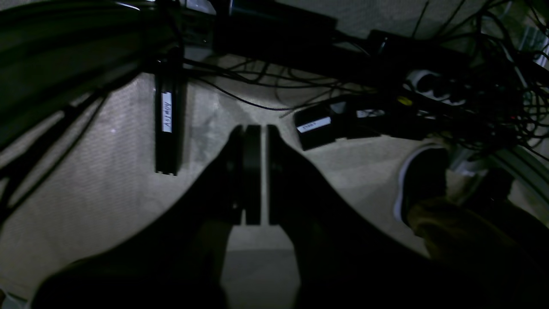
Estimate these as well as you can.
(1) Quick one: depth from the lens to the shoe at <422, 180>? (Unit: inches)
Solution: about 24.8 in
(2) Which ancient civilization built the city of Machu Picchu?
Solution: The Inca civilization built Machu Picchu.
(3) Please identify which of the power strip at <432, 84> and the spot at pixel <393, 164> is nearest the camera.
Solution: the power strip at <432, 84>
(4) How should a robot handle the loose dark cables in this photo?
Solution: Grip them gently and avoid pulling hard, so that they don't snag or come loose.
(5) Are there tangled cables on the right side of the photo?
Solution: Yes, there are
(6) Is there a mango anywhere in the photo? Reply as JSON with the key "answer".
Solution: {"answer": "no"}
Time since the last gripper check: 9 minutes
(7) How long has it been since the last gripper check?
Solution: 9 minutes
